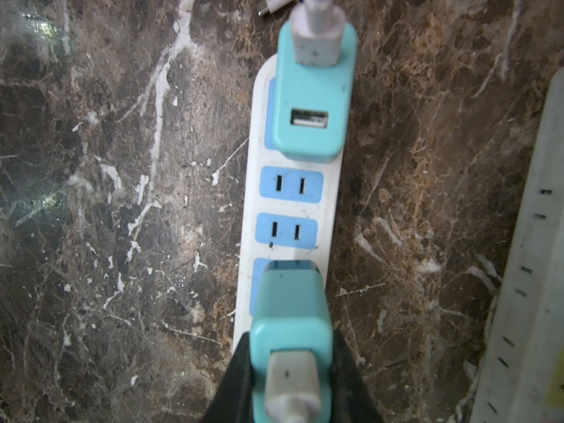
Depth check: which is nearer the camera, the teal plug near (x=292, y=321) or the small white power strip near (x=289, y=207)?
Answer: the teal plug
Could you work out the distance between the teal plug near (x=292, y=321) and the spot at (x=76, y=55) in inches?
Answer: 8.3 inches
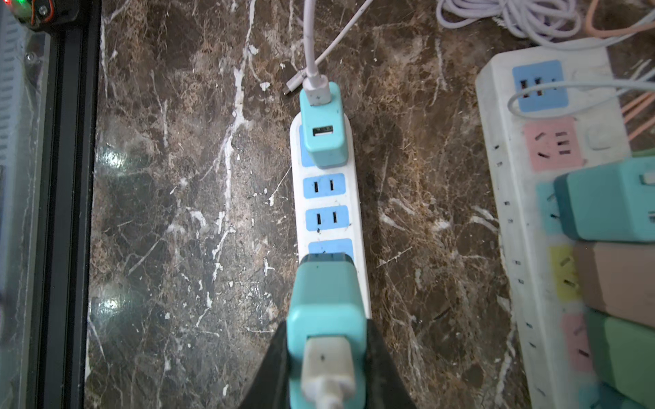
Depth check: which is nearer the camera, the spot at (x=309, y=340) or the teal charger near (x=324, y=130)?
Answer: the spot at (x=309, y=340)
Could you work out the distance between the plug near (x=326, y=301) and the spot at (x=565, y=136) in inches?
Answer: 8.1 inches
